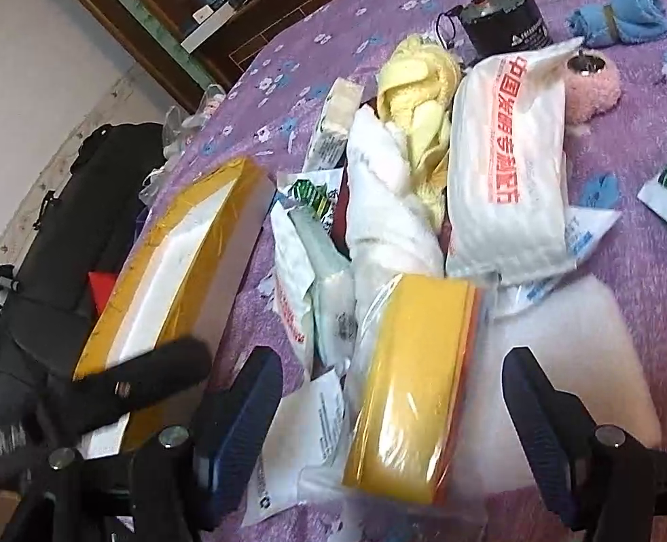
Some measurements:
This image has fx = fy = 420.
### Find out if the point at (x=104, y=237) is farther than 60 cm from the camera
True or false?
true

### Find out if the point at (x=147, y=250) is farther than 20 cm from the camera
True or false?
true

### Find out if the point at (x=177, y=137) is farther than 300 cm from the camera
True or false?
false

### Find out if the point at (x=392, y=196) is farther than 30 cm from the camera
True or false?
false

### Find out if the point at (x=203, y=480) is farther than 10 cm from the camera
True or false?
false

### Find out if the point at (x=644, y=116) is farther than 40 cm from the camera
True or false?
false

